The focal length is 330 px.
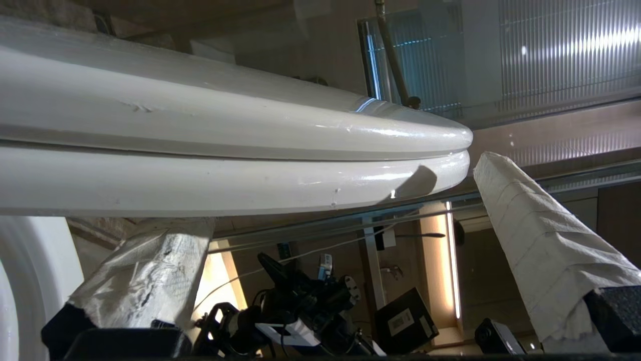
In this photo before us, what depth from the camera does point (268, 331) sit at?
0.65 metres

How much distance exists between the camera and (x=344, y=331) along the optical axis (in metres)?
0.63

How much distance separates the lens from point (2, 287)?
0.34 metres

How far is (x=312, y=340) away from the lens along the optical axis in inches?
25.31

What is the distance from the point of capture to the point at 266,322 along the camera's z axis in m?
0.64

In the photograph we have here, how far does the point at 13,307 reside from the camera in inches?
13.77
